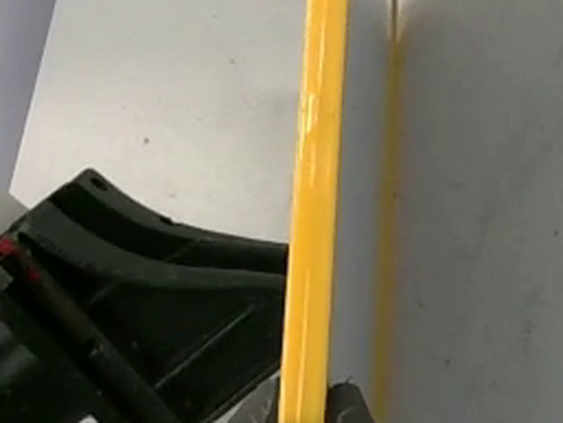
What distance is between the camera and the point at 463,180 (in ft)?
1.234

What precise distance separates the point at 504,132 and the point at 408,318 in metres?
0.091

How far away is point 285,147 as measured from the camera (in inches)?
19.26

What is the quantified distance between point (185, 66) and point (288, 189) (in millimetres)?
170

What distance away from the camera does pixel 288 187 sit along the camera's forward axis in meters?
0.478

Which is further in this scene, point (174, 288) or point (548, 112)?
point (548, 112)

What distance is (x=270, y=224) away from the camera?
484 mm

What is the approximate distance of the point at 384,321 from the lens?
39.4 cm

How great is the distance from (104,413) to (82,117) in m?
0.446

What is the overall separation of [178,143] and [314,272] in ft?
1.563

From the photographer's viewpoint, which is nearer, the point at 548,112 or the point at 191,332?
the point at 191,332

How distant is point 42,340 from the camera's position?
31.5 centimetres

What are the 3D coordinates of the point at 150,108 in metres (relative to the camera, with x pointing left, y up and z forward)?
(0.093, 0.072, 0.633)

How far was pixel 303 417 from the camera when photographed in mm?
114

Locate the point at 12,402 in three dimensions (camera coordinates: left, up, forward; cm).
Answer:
(10.5, -7.5, 33.5)

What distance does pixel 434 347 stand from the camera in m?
0.365

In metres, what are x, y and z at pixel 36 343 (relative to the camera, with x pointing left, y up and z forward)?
(0.089, -0.048, 0.315)

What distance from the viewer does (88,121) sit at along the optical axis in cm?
71.8

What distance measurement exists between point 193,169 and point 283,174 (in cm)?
9.8

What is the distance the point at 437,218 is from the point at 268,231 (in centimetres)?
12.8
